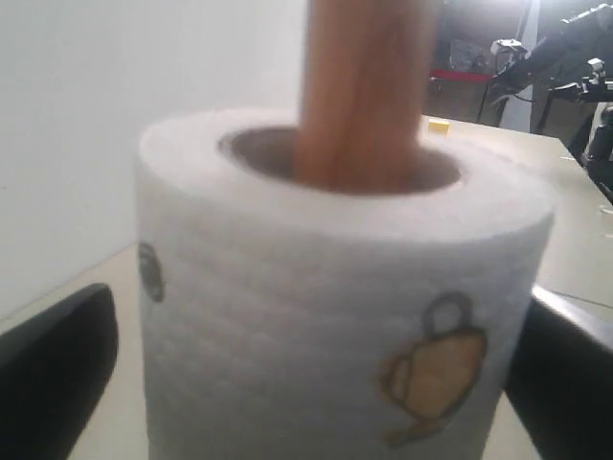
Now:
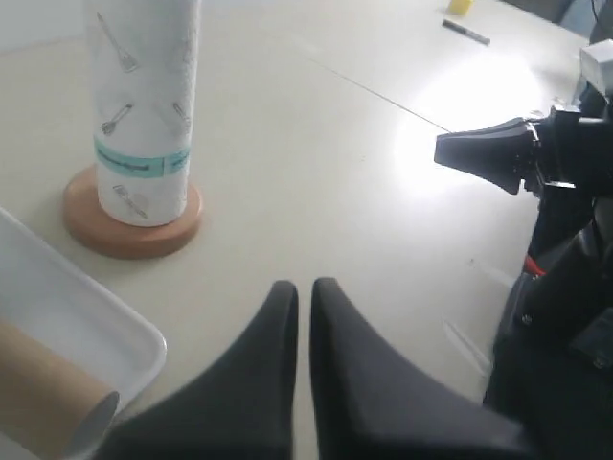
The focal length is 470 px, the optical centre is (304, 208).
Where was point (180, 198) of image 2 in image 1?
out of view
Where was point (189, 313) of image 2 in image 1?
out of view
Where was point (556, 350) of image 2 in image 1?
out of view
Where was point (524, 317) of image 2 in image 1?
out of view
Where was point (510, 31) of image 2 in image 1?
[493, 146]
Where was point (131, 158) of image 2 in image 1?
out of view
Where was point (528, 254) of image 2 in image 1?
out of view
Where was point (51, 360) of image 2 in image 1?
out of view
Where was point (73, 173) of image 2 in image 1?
out of view
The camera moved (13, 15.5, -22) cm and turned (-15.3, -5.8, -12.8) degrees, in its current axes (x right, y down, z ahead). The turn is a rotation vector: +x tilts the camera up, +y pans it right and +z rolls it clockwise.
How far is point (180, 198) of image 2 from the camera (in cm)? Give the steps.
Same point in image 1: out of view, so can't triangulate
Depth ≈ 45.2 cm
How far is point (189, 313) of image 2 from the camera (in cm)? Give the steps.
Same point in image 1: out of view, so can't triangulate
Depth ≈ 40.4 cm
